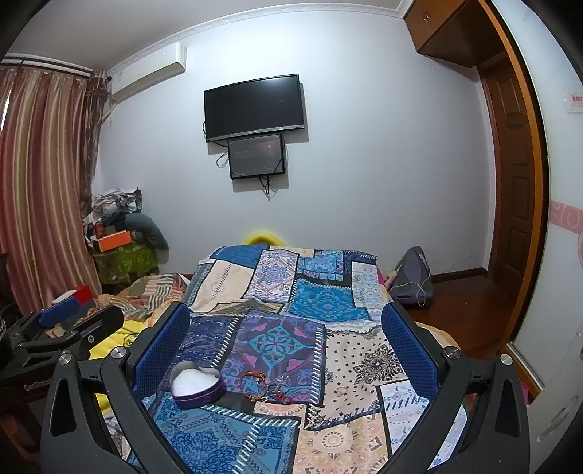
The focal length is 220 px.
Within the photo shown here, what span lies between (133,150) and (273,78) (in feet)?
4.574

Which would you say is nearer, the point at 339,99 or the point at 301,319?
the point at 301,319

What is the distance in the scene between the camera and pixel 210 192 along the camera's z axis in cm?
165.4

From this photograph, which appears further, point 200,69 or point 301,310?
point 200,69

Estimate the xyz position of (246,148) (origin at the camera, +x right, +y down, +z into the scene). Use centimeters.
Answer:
(-26.2, -64.3, 146.8)

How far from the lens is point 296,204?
161.6 cm

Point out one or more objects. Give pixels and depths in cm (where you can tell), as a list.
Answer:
- small gold ring (341,391)
- grey bag (413,276): 137.4 cm

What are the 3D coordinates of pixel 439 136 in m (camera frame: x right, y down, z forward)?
(1.246, -0.835, 1.334)

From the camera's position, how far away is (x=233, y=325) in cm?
49.2

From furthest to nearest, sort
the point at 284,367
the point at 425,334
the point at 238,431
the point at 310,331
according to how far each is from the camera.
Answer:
the point at 310,331, the point at 284,367, the point at 238,431, the point at 425,334

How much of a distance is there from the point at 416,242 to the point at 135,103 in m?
2.822

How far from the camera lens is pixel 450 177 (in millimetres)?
1407

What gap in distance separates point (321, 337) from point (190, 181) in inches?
63.25

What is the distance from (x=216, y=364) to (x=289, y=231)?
4.398 ft

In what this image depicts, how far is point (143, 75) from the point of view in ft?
4.250

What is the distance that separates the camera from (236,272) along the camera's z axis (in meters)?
0.883

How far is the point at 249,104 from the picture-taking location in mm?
1386

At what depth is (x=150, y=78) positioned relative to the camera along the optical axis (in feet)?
4.450
